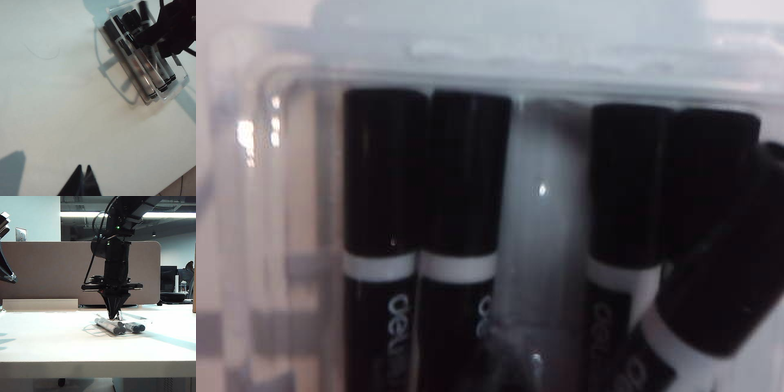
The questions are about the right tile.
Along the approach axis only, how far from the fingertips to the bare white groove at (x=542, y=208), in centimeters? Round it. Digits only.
3
